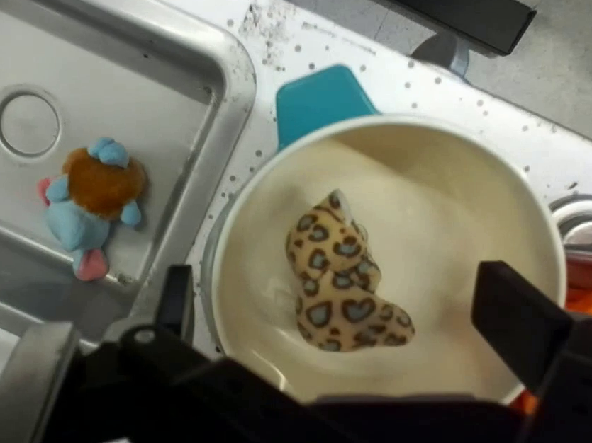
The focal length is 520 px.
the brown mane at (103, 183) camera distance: 11.4 in.
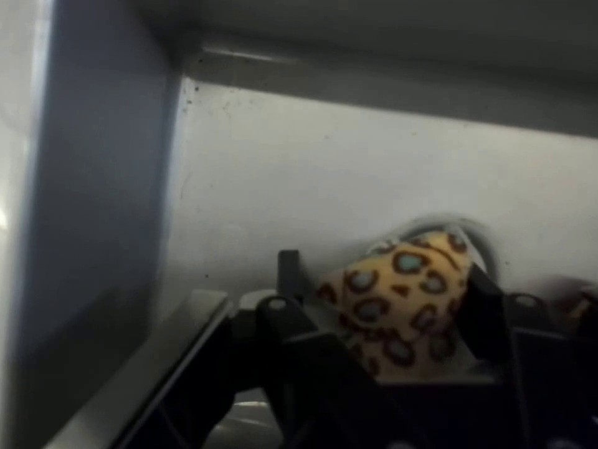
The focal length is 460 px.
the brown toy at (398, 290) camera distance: 5.5 in.
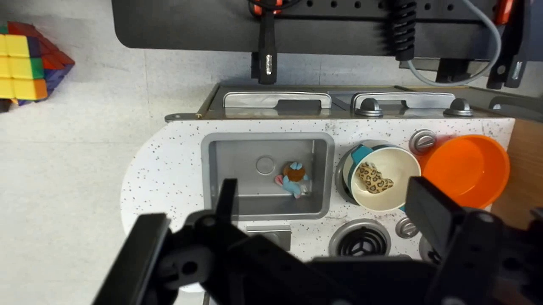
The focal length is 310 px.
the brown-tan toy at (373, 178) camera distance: 22.5 in.
